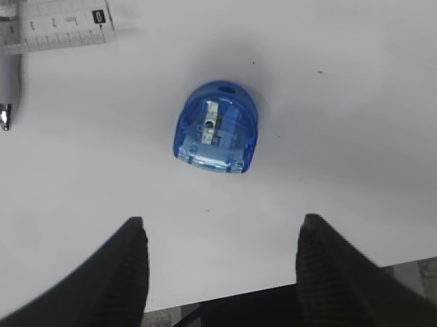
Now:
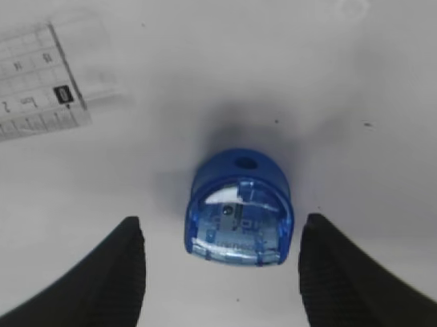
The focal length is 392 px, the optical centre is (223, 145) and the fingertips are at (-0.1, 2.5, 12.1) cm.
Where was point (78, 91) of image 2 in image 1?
[109, 15]
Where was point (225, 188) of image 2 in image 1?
[209, 105]
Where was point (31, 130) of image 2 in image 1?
[69, 42]
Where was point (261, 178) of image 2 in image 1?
[238, 100]
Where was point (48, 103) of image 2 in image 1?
[86, 22]
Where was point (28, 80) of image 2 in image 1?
[74, 3]
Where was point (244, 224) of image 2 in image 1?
[220, 138]
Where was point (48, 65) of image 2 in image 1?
out of view
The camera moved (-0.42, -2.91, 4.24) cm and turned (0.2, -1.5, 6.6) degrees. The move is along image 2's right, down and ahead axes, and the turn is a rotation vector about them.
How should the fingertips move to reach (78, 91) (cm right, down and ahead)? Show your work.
Same point in image 1: (109, 15)
Lens distortion: small
With the camera's turn undone = (109, 15) rotated by (-0.2, 1.5, -6.6) degrees = (106, 31)
Disparity in y = 31 - 91 = -60 px
Pixels from centre = 31 - 145 = -114 px
Depth = (focal length * move down - pixels from centre * move ahead) / disparity = (392 * (-2.91) - (-114) * 4.24) / (-60) = (-1140.72 - (-483.36)) / (-60) = -657.36 / (-60) = 11.0 cm
Right of the camera = (x - centre x) * depth / focal length = (78 - 223) * 11.0 / 392 = -4.1 cm
Down from the camera = (y - centre y) * depth / focal length = (91 - 145) * 11.0 / 392 = -1.5 cm
From the fingertips = (right, down, depth) - fingertips = (-4.1, -1.5, 11.0) - (-0.1, 2.5, 12.1) = (-4.0, -4.0, -1.1) cm
If I closed now, would that point be between the fingertips? no
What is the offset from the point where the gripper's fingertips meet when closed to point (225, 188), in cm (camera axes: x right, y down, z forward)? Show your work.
Same point in image 1: (209, 105)
Lens distortion: small
With the camera's turn undone = (209, 105) rotated by (-0.2, 1.5, -6.6) degrees = (215, 108)
Disparity in y = 108 - 188 = -80 px
Pixels from centre = 108 - 145 = -37 px
Depth = (focal length * move down - pixels from centre * move ahead) / disparity = (392 * (-2.91) - (-37) * 4.24) / (-80) = (-1140.72 - (-156.88)) / (-80) = -983.84 / (-80) = 12.3 cm
Right of the camera = (x - centre x) * depth / focal length = (225 - 223) * 12.3 / 392 = 0.1 cm
Down from the camera = (y - centre y) * depth / focal length = (188 - 145) * 12.3 / 392 = 1.3 cm
From the fingertips = (right, down, depth) - fingertips = (0.1, 1.3, 12.3) - (-0.1, 2.5, 12.1) = (0.2, -1.2, 0.2) cm
If I closed now, would that point be between the fingertips? maybe
